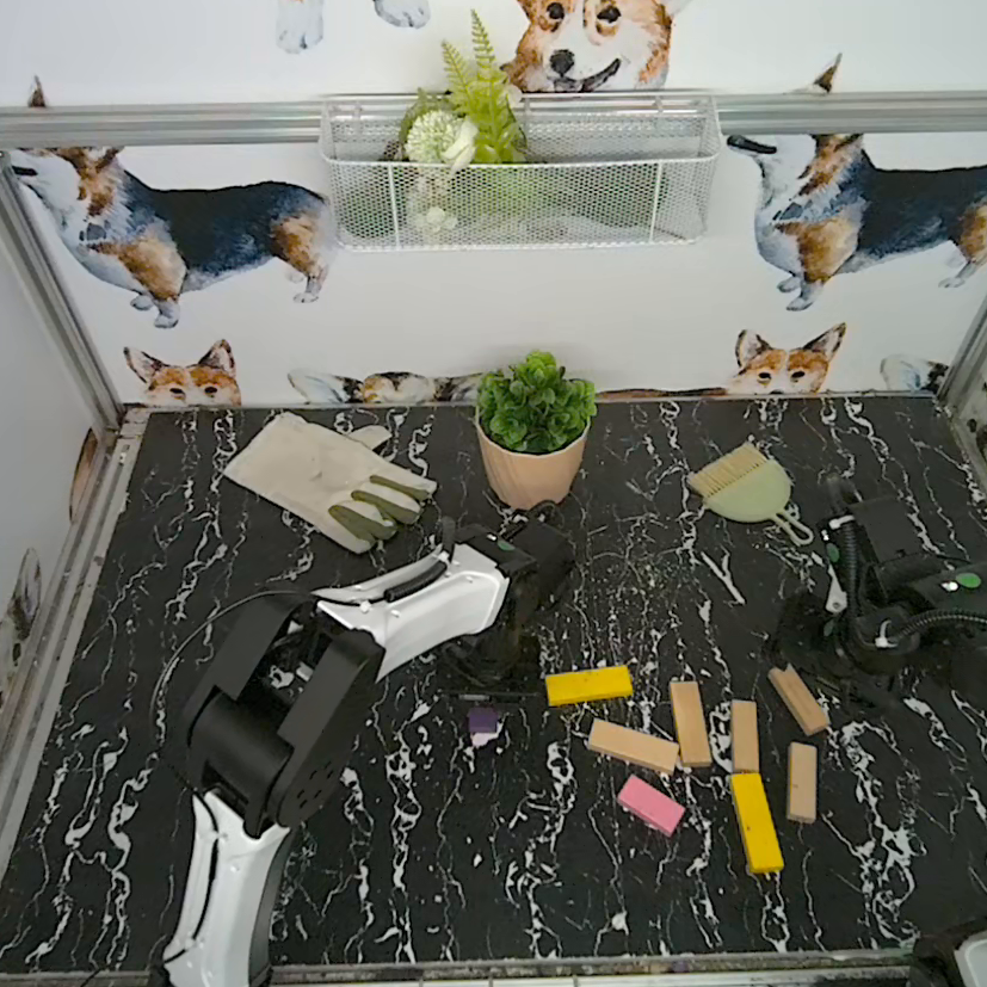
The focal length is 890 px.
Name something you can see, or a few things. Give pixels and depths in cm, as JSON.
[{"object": "tilted wooden block", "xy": [659, 751], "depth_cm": 91.3}, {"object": "small wooden block", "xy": [744, 716], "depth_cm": 93.5}, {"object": "pink block", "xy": [646, 803], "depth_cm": 87.6}, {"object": "short yellow block", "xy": [578, 686], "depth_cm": 95.7}, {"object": "lower right wooden block", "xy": [804, 758], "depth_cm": 90.8}, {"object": "potted green plant", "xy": [532, 418], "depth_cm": 103.4}]
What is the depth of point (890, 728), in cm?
93.5
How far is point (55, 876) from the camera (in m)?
0.845
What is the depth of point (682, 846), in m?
0.861
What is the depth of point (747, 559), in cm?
108.0
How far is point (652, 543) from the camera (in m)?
1.093
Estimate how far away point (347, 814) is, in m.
0.882
